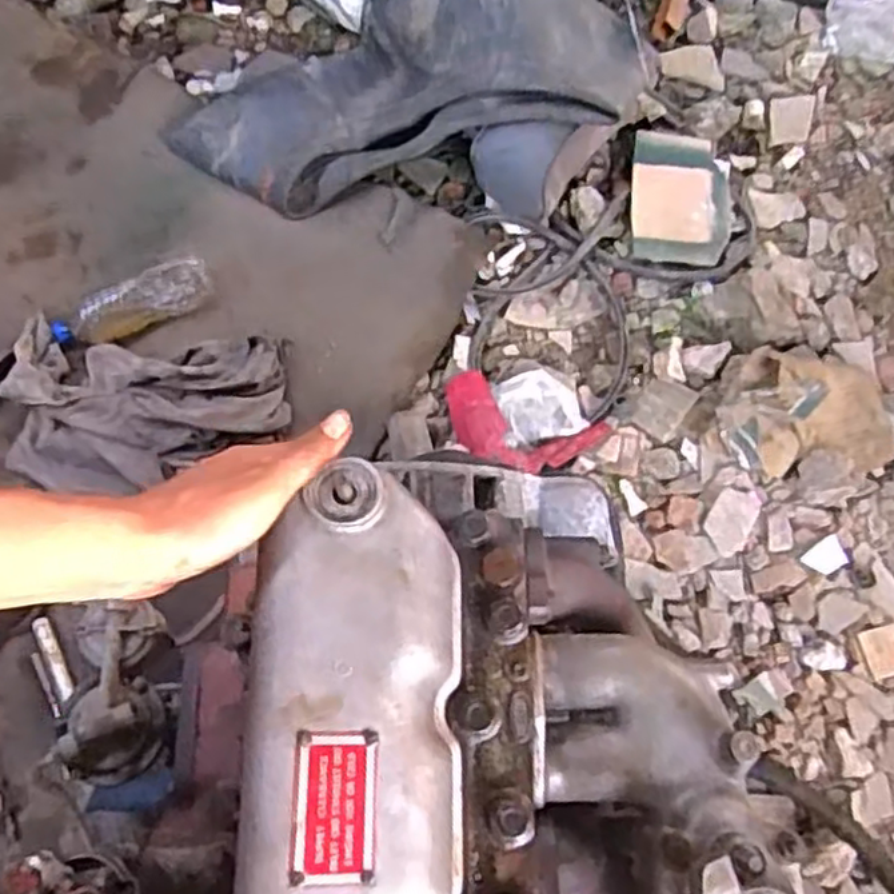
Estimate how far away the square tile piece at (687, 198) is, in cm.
138.6
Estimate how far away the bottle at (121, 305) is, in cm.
124.5
